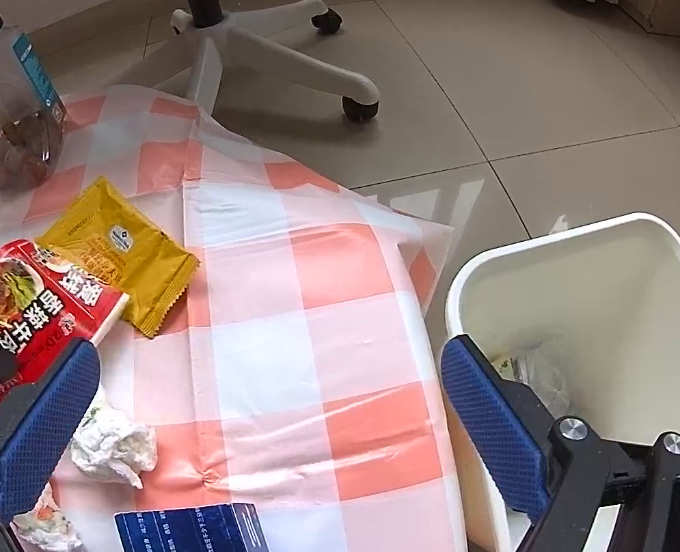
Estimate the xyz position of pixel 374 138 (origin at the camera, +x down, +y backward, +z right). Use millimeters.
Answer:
(-223, -664, 60)

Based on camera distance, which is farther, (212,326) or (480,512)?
(212,326)

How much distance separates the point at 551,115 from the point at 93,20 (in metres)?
1.17

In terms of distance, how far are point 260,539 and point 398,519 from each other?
70 mm

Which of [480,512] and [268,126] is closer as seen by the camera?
[480,512]

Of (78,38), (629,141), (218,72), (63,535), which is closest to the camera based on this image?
(63,535)

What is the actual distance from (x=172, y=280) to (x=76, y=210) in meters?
0.11

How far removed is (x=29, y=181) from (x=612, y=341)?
0.57m

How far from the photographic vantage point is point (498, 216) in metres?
0.59

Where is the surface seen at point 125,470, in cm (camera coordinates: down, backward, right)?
(10.4, -18.0, -10.4)

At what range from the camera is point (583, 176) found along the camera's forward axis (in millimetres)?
632

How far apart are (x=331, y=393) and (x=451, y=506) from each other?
0.09 m

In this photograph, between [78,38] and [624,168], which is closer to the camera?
[624,168]

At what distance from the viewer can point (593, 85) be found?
74.9 cm

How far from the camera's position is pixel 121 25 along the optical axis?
0.91 meters

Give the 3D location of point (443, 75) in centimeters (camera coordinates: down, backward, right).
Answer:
(-38.4, -74.6, 21.7)

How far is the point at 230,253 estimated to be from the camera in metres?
0.26

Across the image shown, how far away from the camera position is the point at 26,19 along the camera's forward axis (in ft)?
2.51

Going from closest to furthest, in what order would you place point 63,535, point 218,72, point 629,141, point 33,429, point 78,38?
1. point 33,429
2. point 63,535
3. point 218,72
4. point 629,141
5. point 78,38

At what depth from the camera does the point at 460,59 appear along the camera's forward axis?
772mm

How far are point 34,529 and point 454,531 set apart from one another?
225mm

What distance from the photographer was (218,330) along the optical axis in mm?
239

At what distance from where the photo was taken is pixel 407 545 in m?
0.19
